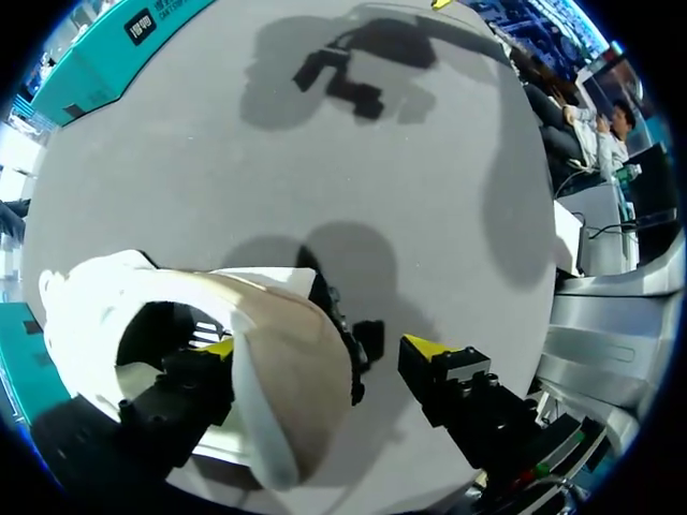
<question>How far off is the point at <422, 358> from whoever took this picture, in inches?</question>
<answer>2.9 inches</answer>
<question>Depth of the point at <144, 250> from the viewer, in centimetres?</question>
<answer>14.2 centimetres</answer>
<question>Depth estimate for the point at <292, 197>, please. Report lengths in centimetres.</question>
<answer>15.7 centimetres</answer>
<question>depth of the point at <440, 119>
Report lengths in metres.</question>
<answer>0.174 metres</answer>
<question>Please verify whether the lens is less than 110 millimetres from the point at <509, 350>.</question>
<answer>No</answer>
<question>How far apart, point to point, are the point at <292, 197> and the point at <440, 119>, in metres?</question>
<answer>0.161 metres</answer>
